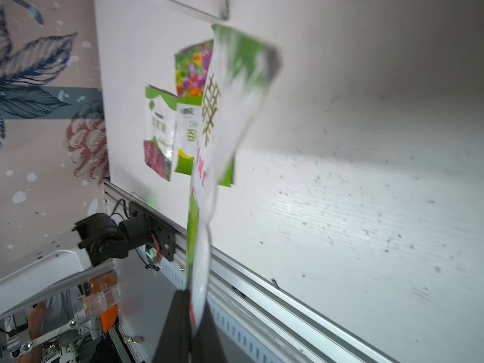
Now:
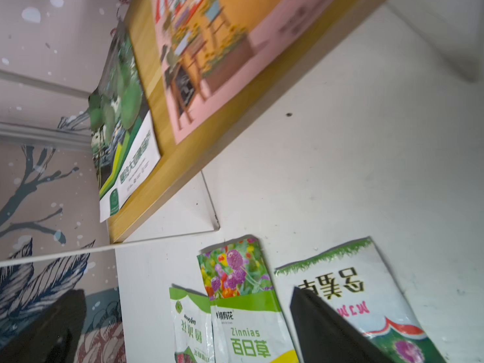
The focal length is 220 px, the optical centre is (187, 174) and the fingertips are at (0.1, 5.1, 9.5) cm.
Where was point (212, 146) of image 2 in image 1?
out of view
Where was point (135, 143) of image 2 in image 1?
out of view
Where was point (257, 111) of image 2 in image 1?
out of view
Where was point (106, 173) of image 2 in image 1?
out of view
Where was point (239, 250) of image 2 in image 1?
[215, 49]
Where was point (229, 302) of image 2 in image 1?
[193, 101]
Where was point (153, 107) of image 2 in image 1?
out of view
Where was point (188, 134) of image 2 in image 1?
out of view
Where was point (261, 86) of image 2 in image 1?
out of view
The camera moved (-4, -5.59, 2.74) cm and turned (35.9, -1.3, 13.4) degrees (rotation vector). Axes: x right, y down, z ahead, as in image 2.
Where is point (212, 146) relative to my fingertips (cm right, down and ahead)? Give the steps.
Same point in image 1: out of view, so can't triangulate
Depth ≈ 12.3 cm
Right of the camera = (x − centre x) × depth ÷ focal length = (212 − 187) × 12.3 ÷ 220 = 1.4 cm
Down from the camera = (y − centre y) × depth ÷ focal length = (146 − 174) × 12.3 ÷ 220 = -1.6 cm
Offset = (right, down, depth) − fingertips = (1.4, -1.6, 12.3) − (0.1, 5.1, 9.5) = (1.3, -6.7, 2.8) cm
Would closing now pinch that exact spot? no
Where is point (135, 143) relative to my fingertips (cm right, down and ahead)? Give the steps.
Same point in image 1: out of view, so can't triangulate
Depth ≈ 19.8 cm
Right of the camera ≈ -4.6 cm
Down from the camera ≈ -2.6 cm
Offset = (right, down, depth) − fingertips = (-4.6, -2.6, 19.8) − (0.1, 5.1, 9.5) = (-4.7, -7.7, 10.3) cm
Would closing now pinch that exact spot? no
